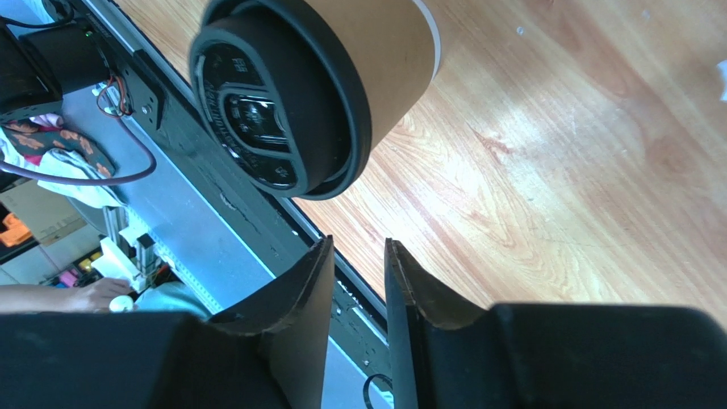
The cup at [291, 94] and point [430, 225]: distance?
Answer:
175 mm
Estimate the distance between the camera and point [458, 276].
Answer:
281 mm
Find which of the cup at [291, 94] and point [24, 247] lies farther from the camera.
Answer:
point [24, 247]
Report the depth value at point [584, 37].
Answer:
151 mm
Report the depth value at point [430, 225].
Answer:
267 mm
What's the distance to point [26, 268] from the camera position?
Answer:
3391 mm
